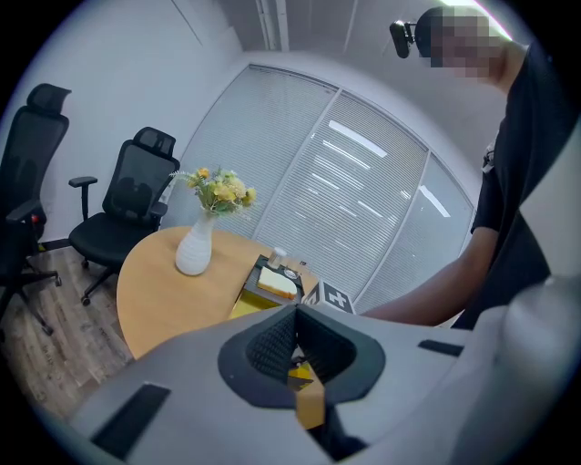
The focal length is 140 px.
The spot at pixel <218, 113> lies at roughly 1057 mm from the camera.
The picture puts the spot at pixel <259, 107> at a depth of 1034 mm.
In camera coordinates, the spot at pixel <332, 180> has a depth of 1075 mm.
The depth of the spot at pixel <394, 179> is 1022 mm.
The spot at pixel <400, 142> sits 974 mm from the camera.
A straight line from the spot at pixel <185, 195> to the spot at pixel <218, 113> would be 913 mm long.
